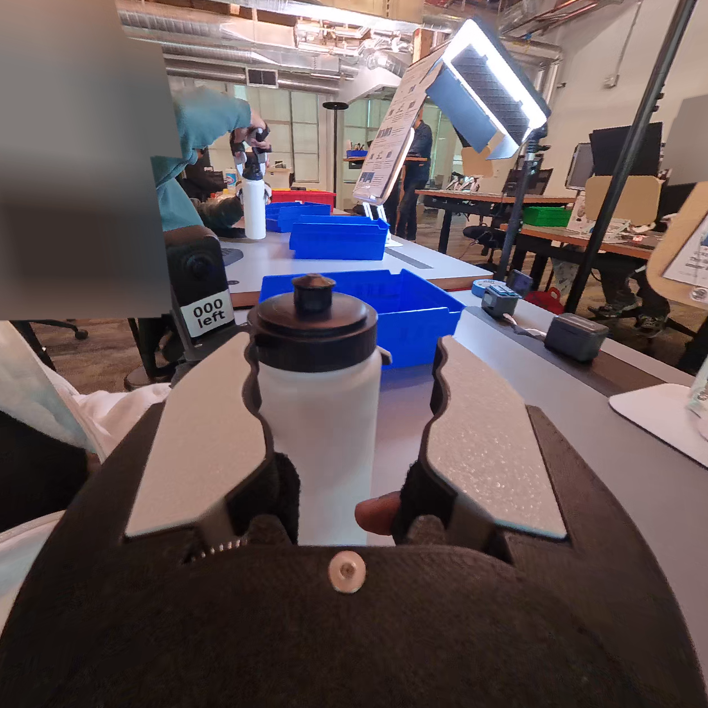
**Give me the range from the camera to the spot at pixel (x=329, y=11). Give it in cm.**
365.5 cm

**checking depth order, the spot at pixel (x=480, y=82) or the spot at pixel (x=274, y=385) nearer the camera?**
the spot at pixel (x=274, y=385)

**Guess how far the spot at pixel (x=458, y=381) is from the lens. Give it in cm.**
9.9 cm

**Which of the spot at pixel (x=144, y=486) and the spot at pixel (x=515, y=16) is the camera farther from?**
the spot at pixel (x=515, y=16)

